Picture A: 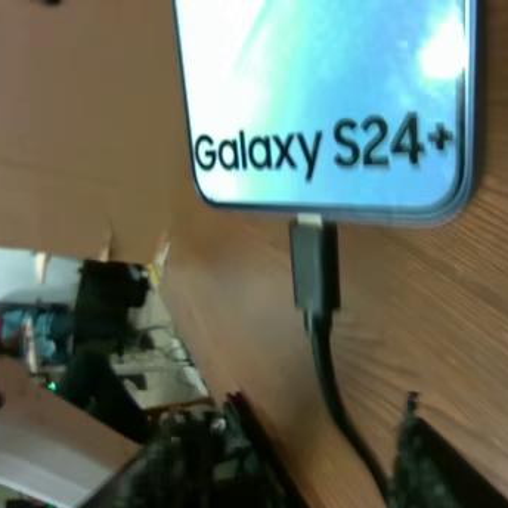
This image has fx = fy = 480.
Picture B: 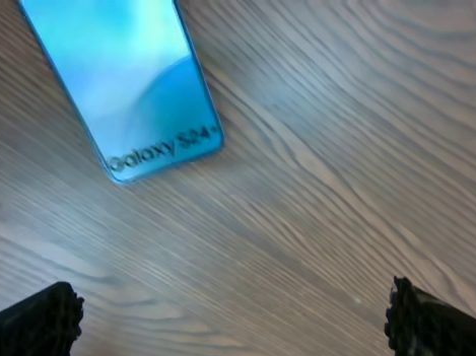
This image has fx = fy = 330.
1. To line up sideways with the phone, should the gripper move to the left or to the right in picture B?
left
